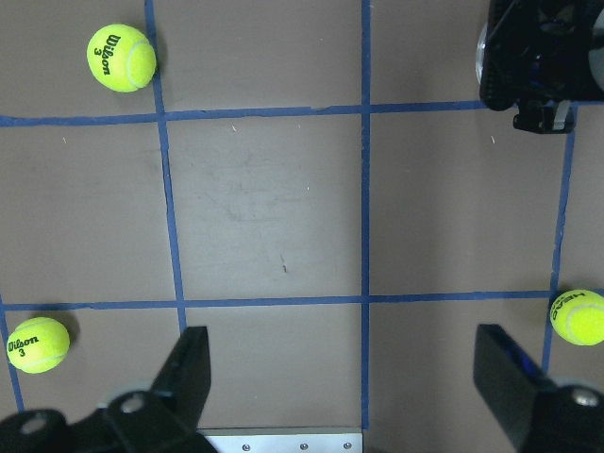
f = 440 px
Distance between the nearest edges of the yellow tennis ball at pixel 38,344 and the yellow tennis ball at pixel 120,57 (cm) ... 29.8
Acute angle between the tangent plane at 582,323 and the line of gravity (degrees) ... 69
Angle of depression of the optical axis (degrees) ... 76
